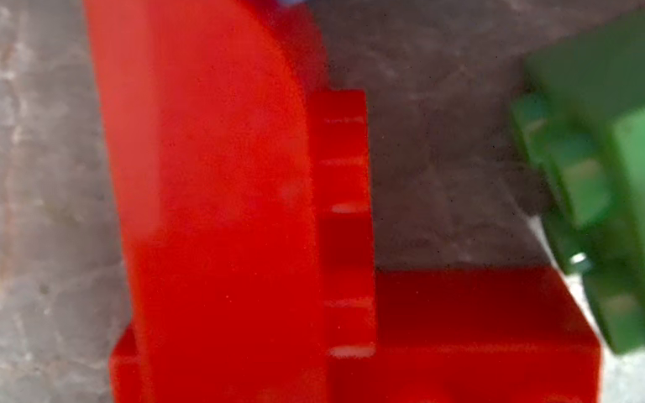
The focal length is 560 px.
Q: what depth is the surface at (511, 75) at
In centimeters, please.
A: 8.0
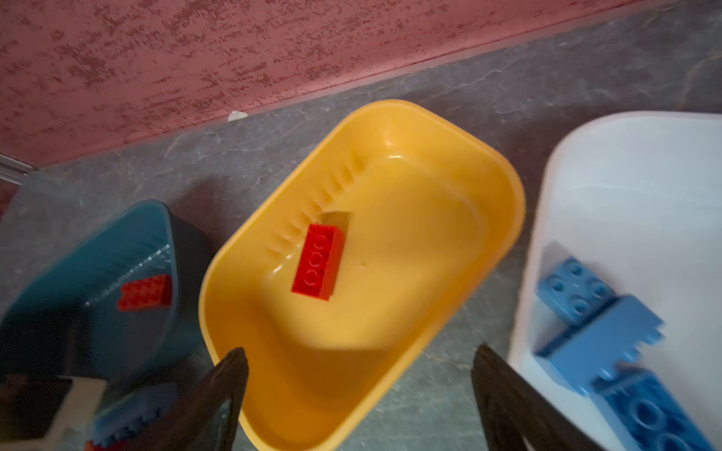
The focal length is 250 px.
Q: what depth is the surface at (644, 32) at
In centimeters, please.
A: 23.9
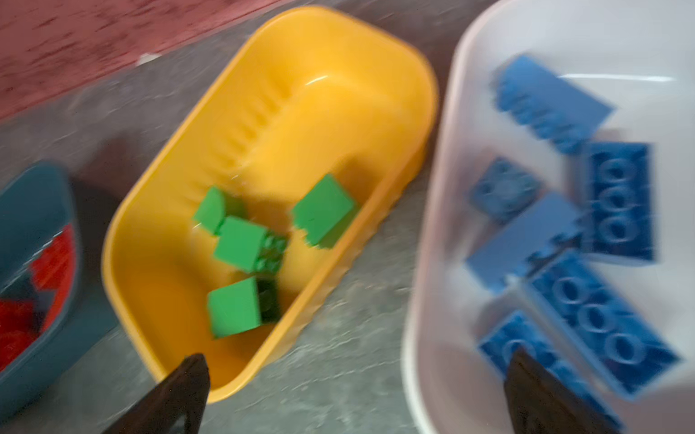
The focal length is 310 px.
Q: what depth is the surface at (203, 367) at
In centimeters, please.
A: 9.6
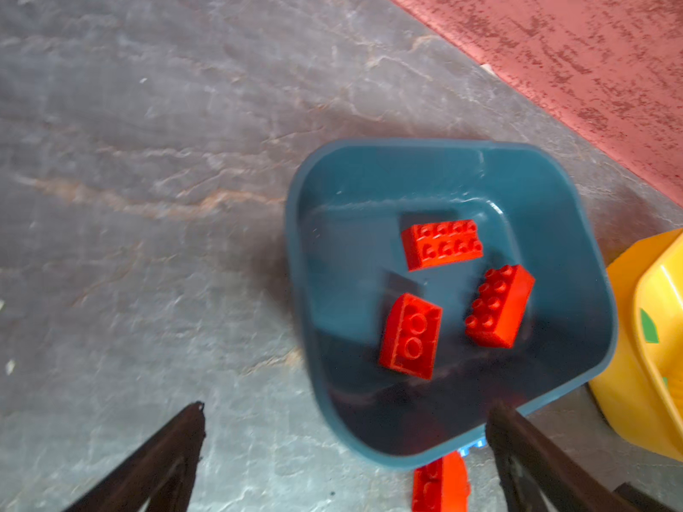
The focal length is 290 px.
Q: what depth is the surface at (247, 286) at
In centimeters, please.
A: 19.2
